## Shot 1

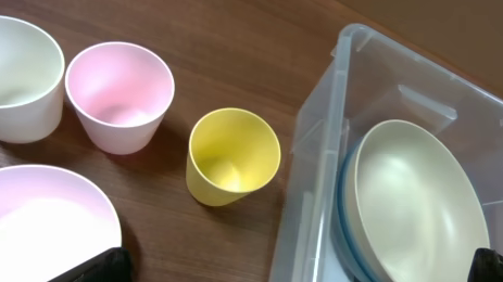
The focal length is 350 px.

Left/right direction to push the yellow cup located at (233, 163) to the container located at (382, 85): right.
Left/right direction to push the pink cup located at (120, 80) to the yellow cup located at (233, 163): right.
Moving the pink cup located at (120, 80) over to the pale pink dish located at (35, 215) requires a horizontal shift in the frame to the left.
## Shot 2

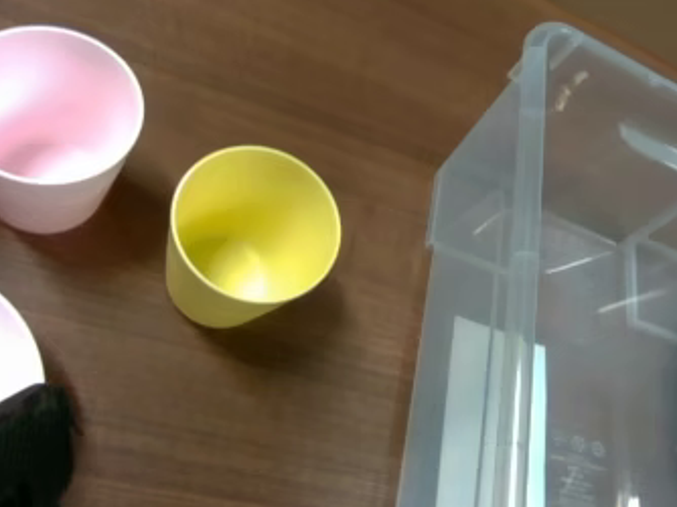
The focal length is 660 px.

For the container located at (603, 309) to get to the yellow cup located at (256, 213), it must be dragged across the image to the left.
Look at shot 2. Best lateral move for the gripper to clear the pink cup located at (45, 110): right.
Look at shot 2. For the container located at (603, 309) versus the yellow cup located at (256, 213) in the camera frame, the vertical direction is down.
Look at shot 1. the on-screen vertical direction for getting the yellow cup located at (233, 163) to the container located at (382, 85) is up
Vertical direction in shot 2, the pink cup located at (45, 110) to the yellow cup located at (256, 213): down.
